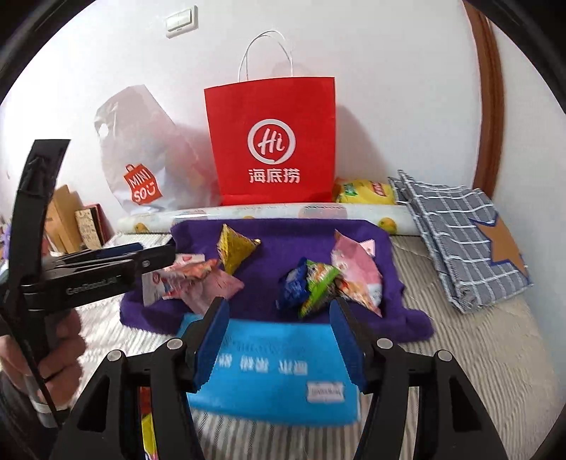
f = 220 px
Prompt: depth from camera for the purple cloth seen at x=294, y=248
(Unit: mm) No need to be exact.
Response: 344 mm

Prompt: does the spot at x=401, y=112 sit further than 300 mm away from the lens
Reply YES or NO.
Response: YES

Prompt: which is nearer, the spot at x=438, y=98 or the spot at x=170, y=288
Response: The spot at x=170, y=288

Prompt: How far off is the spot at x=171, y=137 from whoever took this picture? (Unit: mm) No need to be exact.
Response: 352 mm

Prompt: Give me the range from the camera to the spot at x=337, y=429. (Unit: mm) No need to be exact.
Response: 137 mm

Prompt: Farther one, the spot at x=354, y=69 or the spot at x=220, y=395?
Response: The spot at x=354, y=69

